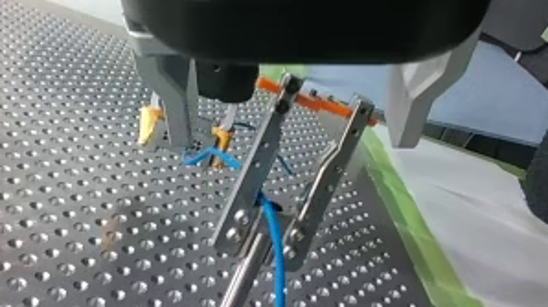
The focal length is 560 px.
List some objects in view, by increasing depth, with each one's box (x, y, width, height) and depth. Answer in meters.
- metal clamp: [213, 74, 90, 182], 0.179 m
- metal clamp: [283, 97, 90, 175], 0.183 m
- metal post: [221, 233, 51, 74], 0.189 m

